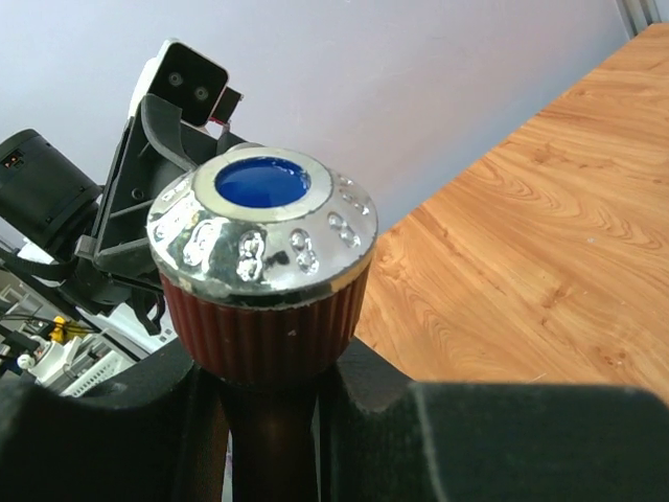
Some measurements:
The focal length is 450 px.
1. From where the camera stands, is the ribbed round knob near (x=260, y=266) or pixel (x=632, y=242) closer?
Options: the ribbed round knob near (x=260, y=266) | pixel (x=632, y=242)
the ribbed round knob near (x=260, y=266)
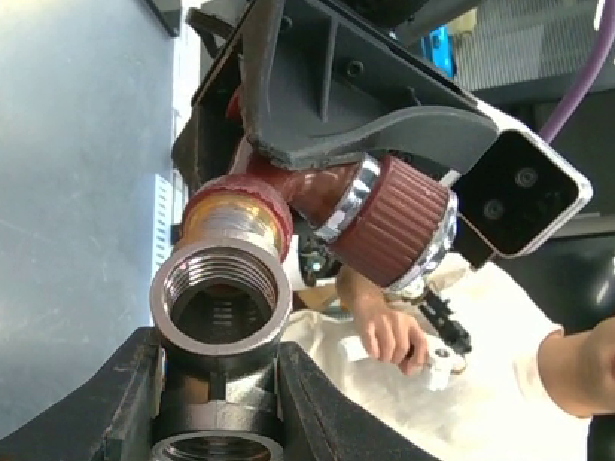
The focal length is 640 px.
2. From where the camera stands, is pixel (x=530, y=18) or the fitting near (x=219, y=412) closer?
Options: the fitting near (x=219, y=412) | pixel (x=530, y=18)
the fitting near (x=219, y=412)
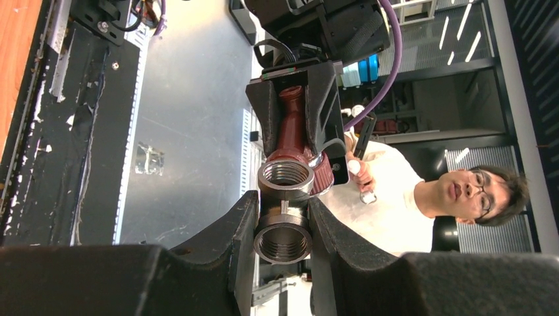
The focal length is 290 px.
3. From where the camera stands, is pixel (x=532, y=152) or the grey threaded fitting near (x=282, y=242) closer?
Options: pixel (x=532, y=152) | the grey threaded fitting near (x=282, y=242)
the grey threaded fitting near (x=282, y=242)
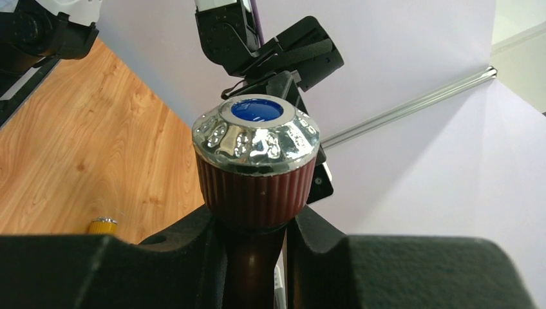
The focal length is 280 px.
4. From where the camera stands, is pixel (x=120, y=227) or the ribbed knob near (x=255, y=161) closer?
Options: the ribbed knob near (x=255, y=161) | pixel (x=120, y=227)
the ribbed knob near (x=255, y=161)
